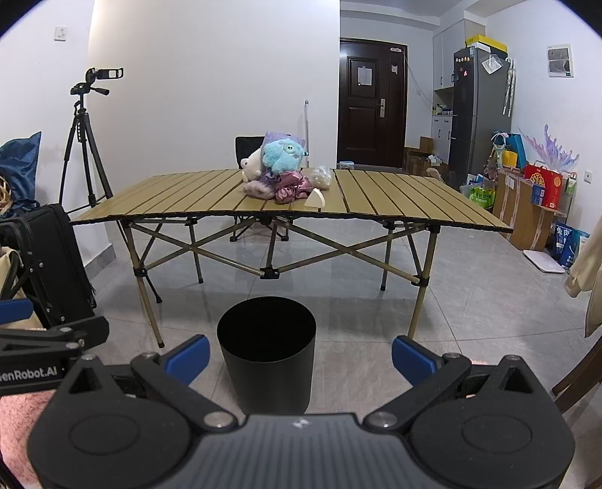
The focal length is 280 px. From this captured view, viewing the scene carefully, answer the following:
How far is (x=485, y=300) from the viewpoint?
1134 millimetres

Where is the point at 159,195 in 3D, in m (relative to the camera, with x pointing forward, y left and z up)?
(0.752, 0.435, 0.233)

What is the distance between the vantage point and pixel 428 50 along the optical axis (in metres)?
3.177

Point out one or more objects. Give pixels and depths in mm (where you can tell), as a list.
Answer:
- shiny pink wrapper (291, 189): 600 mm
- clear crumpled bag (321, 176)

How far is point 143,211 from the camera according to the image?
618 mm

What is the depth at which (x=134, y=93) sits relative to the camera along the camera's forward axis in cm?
184.3

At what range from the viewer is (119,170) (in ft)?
7.295

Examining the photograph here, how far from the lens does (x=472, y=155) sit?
2.425 meters

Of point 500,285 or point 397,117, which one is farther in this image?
point 397,117

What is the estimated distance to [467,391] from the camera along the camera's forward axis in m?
0.075

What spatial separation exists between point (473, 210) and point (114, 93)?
2982 millimetres

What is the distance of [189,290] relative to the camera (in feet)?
3.969

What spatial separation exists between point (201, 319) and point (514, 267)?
71.24 inches

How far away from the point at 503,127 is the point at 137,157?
12.561 feet

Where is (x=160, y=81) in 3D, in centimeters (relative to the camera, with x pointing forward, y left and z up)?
(180.7, 125.2, 167.4)

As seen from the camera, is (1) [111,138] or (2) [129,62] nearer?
(2) [129,62]

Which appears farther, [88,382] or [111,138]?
[111,138]

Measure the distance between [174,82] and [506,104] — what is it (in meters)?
3.383
